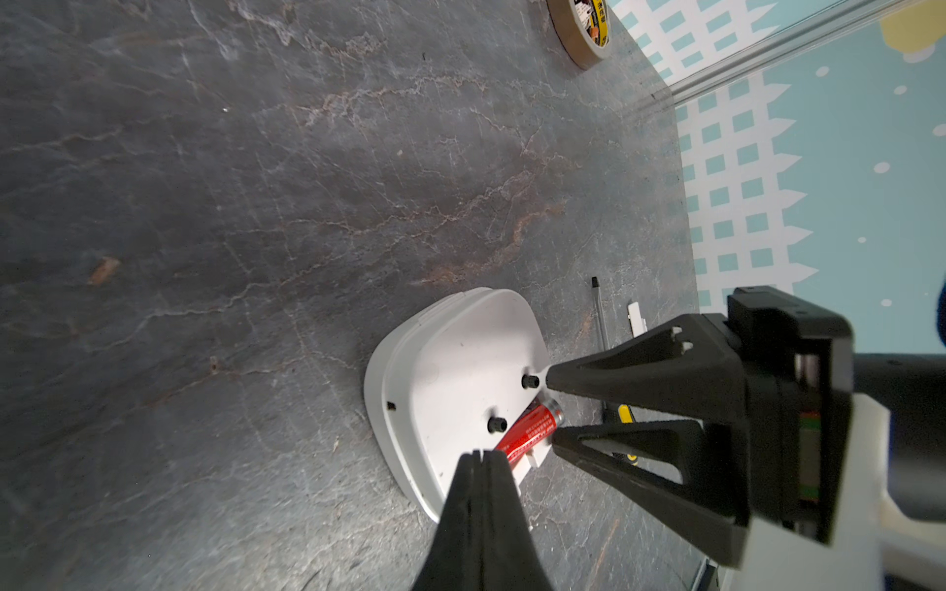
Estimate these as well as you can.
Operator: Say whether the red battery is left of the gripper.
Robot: No.
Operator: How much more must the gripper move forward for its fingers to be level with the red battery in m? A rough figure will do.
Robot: Approximately 0.07 meters.
